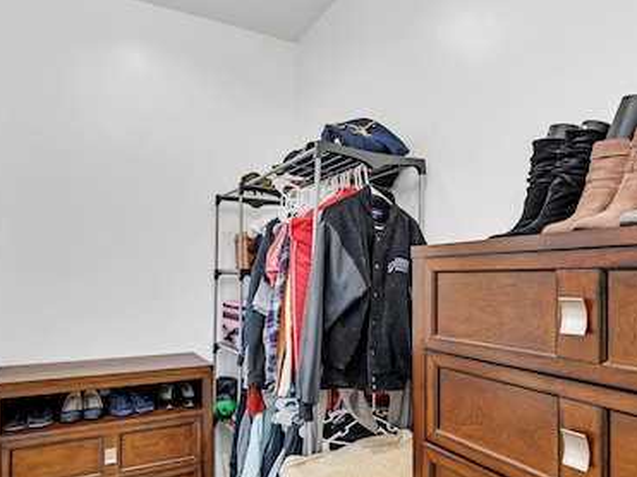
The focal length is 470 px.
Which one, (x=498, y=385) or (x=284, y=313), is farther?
(x=284, y=313)

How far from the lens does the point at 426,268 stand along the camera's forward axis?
1057 mm

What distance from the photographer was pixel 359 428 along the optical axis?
1.82 m

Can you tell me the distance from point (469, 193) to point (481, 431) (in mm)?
973

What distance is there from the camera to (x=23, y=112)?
2318 millimetres

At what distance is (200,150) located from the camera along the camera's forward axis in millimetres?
2701

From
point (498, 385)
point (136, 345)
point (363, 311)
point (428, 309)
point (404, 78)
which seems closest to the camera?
point (498, 385)

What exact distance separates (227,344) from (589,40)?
6.68ft

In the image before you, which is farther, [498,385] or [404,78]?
[404,78]

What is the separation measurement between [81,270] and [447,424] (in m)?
2.03

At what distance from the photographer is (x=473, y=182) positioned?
1658mm

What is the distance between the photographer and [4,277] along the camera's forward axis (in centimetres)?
221

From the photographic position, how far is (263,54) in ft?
9.69

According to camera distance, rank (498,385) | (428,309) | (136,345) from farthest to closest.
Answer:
(136,345)
(428,309)
(498,385)

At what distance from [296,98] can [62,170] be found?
1406mm

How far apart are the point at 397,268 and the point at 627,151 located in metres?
0.85

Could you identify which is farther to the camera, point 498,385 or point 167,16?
point 167,16

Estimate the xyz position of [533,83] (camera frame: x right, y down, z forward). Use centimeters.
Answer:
(65, -46, 147)

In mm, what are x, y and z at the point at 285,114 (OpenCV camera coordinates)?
(-201, -754, 2987)

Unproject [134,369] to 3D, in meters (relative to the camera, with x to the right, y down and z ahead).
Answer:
(-0.84, 0.61, 2.10)

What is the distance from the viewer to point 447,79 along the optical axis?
1.81 metres

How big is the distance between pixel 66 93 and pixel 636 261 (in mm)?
2553

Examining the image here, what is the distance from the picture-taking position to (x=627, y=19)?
1236mm
